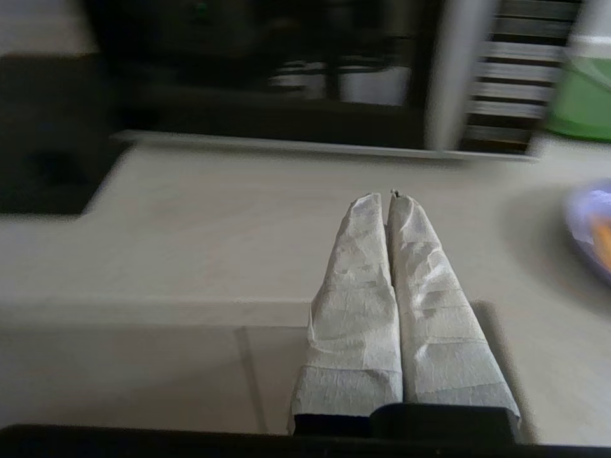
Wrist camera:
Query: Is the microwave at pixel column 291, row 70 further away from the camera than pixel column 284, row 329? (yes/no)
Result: yes
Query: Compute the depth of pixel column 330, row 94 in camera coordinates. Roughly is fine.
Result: I'd say 17 inches.
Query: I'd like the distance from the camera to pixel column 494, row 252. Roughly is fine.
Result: 15 inches.
